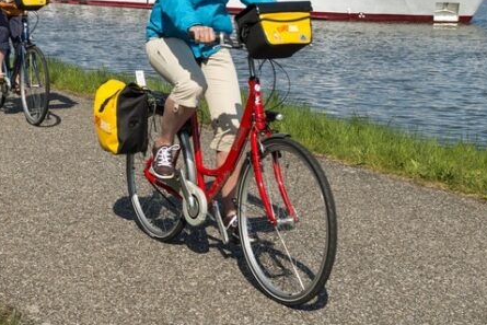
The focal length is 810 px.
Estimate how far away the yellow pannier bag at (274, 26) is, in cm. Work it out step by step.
Edge pixels: (236, 29), (312, 29)
True span ~ 35.8 cm
Span in the image = 312 - 236 = 76 px
Depth = focal length * true span / span in the image = 810 * 35.8 / 76 = 381.6 cm
